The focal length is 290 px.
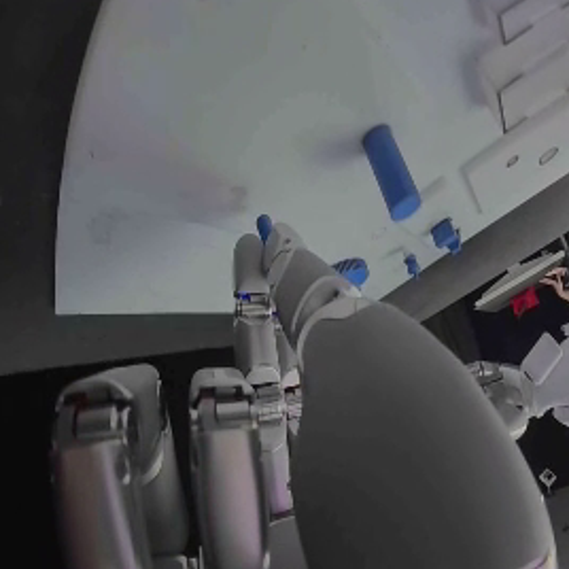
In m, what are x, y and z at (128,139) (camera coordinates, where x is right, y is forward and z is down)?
(-0.068, 0.112, -0.051)

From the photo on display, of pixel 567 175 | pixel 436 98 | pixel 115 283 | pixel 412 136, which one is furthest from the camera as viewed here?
pixel 567 175

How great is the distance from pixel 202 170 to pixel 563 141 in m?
0.30

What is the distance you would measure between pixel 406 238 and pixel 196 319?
215 millimetres

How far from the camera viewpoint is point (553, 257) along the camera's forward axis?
1025 millimetres

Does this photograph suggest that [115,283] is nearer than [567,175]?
Yes

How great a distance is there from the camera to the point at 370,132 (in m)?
0.14

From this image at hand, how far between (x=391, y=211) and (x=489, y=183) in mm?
164

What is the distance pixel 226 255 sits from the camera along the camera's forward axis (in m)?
0.21

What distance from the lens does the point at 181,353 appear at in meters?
0.32

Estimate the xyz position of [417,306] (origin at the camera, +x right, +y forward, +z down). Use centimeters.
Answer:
(28.3, 56.4, 3.3)

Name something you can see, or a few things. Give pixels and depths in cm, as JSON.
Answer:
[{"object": "short peg", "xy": [393, 166], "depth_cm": 12.5}]

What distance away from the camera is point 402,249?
0.937 feet

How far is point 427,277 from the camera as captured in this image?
1.370 ft

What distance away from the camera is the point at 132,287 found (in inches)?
7.65

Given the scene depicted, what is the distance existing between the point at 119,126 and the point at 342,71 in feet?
0.31

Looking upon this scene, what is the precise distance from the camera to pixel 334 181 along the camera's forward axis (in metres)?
0.18

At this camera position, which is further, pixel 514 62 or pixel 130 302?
pixel 130 302
